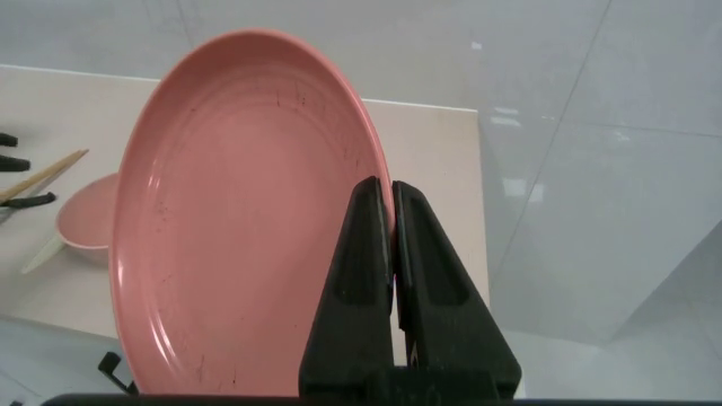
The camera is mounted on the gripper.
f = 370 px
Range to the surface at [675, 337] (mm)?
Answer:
About 1228 mm.
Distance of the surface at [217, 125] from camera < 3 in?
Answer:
No.
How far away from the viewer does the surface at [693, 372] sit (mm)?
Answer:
About 1148 mm.
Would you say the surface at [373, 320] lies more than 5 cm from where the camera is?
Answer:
Yes.
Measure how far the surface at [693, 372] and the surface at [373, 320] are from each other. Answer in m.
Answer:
About 1.586 m.
